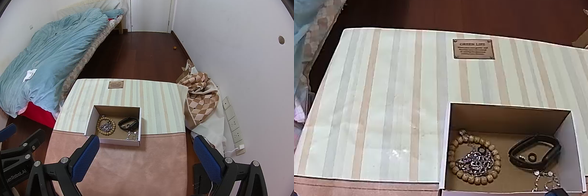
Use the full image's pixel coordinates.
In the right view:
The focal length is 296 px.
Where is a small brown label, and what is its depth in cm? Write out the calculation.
Location: (474, 48)
Opposite edges: (452, 49), (493, 49)
Size in pixels = 493 - 452 = 41 px
True size: about 7.8 cm
Distance from the camera = focal length * true size / size in pixels = 296 * 7.8 / 41 = 56.3 cm
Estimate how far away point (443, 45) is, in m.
0.545
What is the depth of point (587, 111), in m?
0.452
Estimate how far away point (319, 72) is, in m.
0.734
